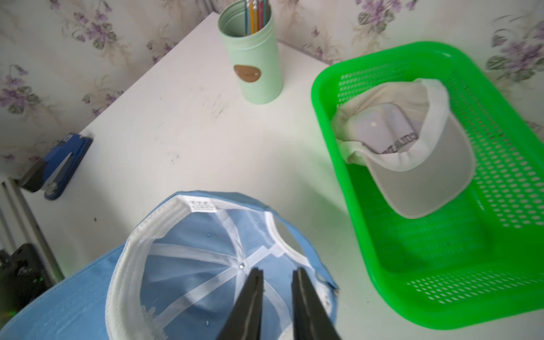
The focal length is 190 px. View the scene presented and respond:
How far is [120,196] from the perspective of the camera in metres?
0.427

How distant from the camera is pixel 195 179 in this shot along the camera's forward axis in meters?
0.415

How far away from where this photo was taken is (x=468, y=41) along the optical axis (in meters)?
0.314

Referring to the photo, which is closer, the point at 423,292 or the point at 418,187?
the point at 423,292

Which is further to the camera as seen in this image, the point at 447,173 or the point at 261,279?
the point at 447,173

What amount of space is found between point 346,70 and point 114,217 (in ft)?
1.803

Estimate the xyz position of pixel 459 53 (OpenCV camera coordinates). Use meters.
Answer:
(0.310, -0.179, 0.318)

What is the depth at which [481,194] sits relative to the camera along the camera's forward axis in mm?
313

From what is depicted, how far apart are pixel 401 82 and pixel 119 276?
1.627 ft

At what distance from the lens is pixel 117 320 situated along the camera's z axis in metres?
0.160

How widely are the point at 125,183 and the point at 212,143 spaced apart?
0.719 ft

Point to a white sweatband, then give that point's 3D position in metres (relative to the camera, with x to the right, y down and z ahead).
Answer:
(130, 265), at (-0.134, 0.085, 0.178)

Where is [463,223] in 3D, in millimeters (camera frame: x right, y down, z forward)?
(311, 83, 312)

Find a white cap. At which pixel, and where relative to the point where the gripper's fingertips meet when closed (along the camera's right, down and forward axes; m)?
(411, 147), offset (0.243, -0.085, 0.241)

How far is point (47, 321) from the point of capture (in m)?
0.159

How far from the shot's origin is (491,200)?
0.301 metres

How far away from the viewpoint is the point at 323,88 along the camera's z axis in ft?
1.141

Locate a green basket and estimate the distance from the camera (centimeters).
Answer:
[323,88], 34.8 centimeters

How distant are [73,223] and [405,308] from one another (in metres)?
0.623

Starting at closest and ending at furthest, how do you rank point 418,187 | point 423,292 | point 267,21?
1. point 423,292
2. point 418,187
3. point 267,21
